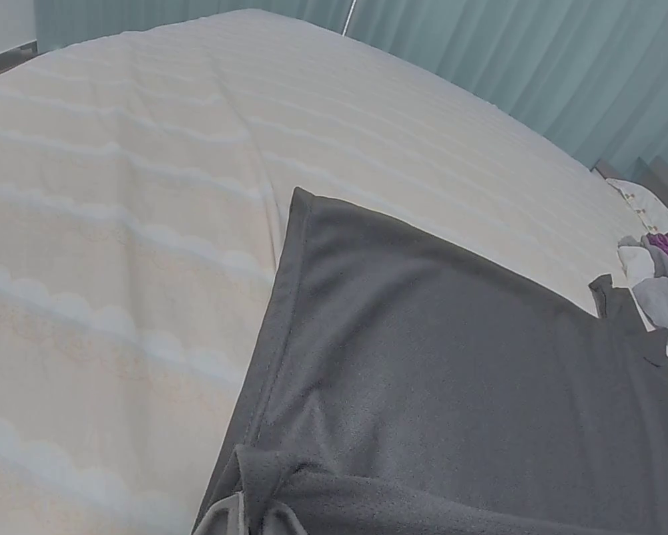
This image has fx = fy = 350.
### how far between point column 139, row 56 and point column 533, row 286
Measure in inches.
~23.7 inches

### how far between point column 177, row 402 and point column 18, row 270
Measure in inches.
~5.0 inches

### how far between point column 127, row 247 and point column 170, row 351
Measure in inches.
~3.1 inches

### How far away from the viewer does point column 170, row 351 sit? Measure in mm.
~158 millimetres

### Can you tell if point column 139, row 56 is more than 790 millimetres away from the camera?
No

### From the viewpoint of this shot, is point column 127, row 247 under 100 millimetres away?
No

